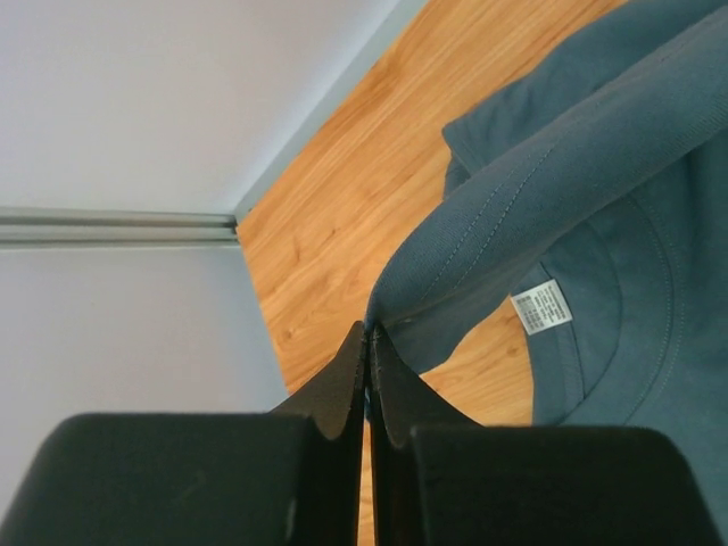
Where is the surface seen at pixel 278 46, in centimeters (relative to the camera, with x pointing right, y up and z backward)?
(-7.6, 18.7, -35.8)

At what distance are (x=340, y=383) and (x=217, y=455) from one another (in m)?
0.063

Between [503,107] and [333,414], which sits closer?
[333,414]

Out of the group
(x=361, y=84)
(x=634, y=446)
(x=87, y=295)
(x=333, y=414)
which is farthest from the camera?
(x=87, y=295)

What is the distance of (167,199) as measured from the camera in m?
0.500

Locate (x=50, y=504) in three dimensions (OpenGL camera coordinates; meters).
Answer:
(-0.021, -0.015, -0.029)

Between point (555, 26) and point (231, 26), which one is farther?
point (231, 26)

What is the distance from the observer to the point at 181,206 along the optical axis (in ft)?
1.714

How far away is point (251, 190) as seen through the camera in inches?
21.18

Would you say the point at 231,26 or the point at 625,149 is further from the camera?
the point at 231,26

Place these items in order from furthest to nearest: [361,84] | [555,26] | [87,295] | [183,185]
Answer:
[183,185]
[87,295]
[361,84]
[555,26]

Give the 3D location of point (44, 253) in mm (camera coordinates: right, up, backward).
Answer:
(-326, 23, -438)

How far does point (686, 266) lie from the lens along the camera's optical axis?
222 mm

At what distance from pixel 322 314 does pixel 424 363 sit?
0.262 metres

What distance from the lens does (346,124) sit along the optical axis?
39.2cm

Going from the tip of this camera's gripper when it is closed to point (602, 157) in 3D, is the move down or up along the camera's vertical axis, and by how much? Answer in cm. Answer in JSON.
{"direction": "up", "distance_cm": 6.4}

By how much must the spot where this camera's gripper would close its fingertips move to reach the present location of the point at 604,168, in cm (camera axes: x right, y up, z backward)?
(8.8, 6.0, -1.5)

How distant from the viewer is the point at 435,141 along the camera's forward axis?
0.328m

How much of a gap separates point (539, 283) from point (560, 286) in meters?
0.012

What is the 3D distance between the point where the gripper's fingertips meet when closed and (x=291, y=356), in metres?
0.342

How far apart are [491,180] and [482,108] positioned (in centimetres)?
15.9

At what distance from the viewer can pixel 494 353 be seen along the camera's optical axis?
306 mm

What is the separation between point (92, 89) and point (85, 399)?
10.67 inches

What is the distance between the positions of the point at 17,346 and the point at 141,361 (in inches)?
4.06

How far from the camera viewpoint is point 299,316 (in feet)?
1.507

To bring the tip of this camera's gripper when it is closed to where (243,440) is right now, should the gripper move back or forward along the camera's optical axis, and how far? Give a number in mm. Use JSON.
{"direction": "back", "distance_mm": 117}

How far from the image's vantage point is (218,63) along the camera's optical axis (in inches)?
13.86
